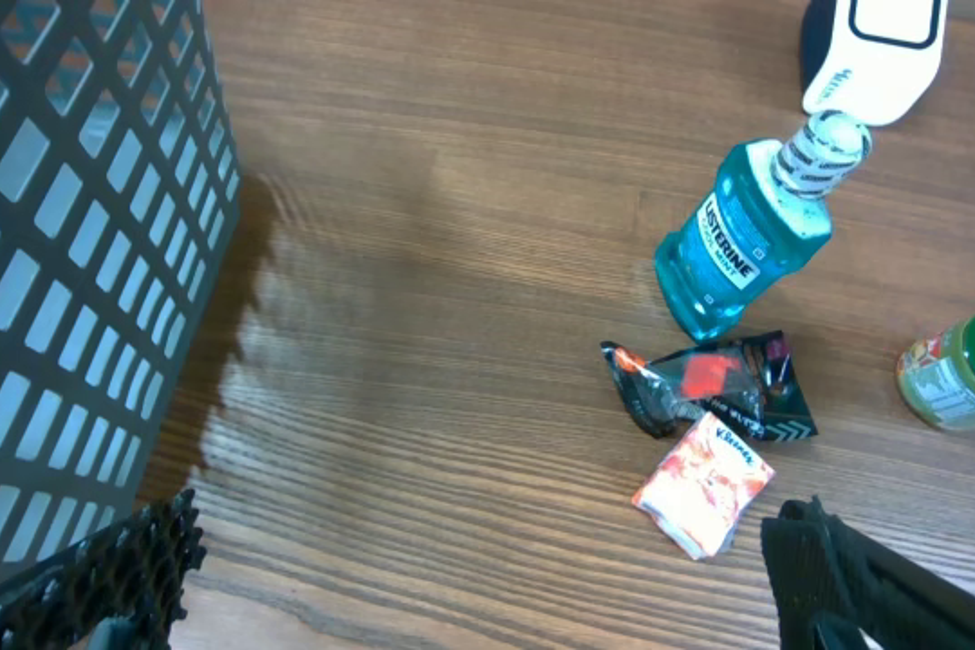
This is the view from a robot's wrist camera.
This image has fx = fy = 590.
| forward gap from the jaw tips along the gripper's pointing direction to the packet at (714,475) | 20 cm. |
| jaw tips to the green-lidded jar forward along the tool axis | 24 cm. |
| the packet at (714,475) left-right relation to gripper | Right. |
| the green-lidded jar left or right of hand | Right. |
| measured depth of the mouthwash bottle | 32 cm. |
